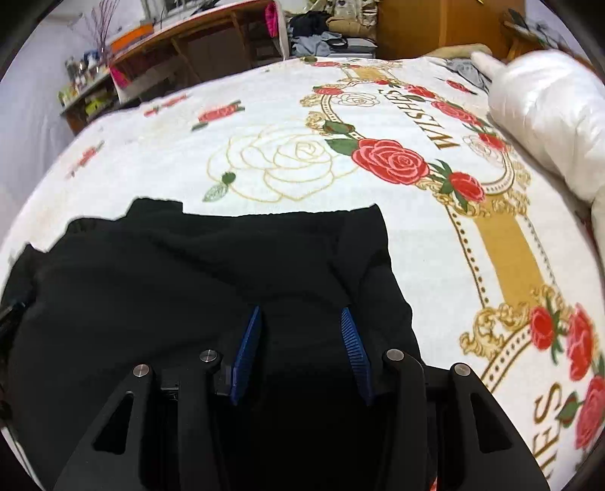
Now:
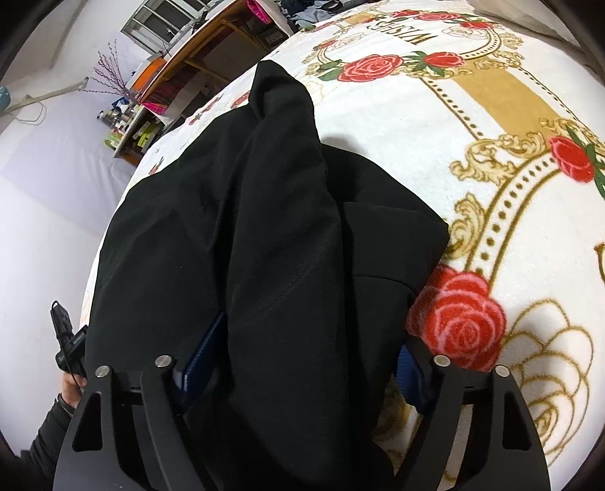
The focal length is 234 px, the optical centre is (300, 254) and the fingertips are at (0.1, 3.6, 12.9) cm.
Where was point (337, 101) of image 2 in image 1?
[357, 198]
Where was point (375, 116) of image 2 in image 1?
[400, 248]
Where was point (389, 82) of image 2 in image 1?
[416, 198]
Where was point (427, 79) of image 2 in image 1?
[452, 210]
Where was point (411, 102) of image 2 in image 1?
[436, 242]
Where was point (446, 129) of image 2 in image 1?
[462, 291]
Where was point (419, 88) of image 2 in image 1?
[445, 222]
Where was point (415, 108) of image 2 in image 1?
[439, 253]
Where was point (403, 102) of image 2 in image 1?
[429, 238]
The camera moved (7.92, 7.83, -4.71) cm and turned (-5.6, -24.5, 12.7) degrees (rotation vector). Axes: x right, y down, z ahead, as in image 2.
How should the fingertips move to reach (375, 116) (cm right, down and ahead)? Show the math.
Same point in image 1: (400, 248)
Lens distortion: large, but it has little effect on this depth
With the camera's turn undone = (400, 248) rotated by (5.6, 24.5, -12.7) degrees = (550, 174)
Disparity in x = 550 - 375 = 175 px
Pixels from centre = 550 - 300 = 250 px
Depth = (focal length * move right - pixels from centre * move ahead) / disparity = (234 * 7.92 - 250 * (-4.71)) / 175 = (1853.28 - (-1177.5)) / 175 = 3030.78 / 175 = 17.3 cm
Right of the camera ~ 6.6 cm
Down from the camera ~ -12.2 cm
Offset = (right, down, depth) - fingertips = (6.6, -12.2, 17.3) - (0.1, 3.6, 12.9) = (6.5, -15.8, 4.4) cm
Would closing now pinch that exact spot? no
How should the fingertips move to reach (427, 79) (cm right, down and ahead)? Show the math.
Same point in image 1: (452, 210)
Lens distortion: large, but it has little effect on this depth
With the camera's turn undone = (452, 210) rotated by (5.6, 24.5, -12.7) degrees = (650, 86)
Disparity in x = 650 - 427 = 223 px
Pixels from centre = 650 - 300 = 350 px
Depth = (focal length * move right - pixels from centre * move ahead) / disparity = (234 * 7.92 - 350 * (-4.71)) / 223 = (1853.28 - (-1648.5)) / 223 = 3501.78 / 223 = 15.7 cm
Right of the camera ~ 12.7 cm
Down from the camera ~ -17.5 cm
Offset = (right, down, depth) - fingertips = (12.7, -17.5, 15.7) - (0.1, 3.6, 12.9) = (12.6, -21.1, 2.8) cm
Would closing now pinch that exact spot? no
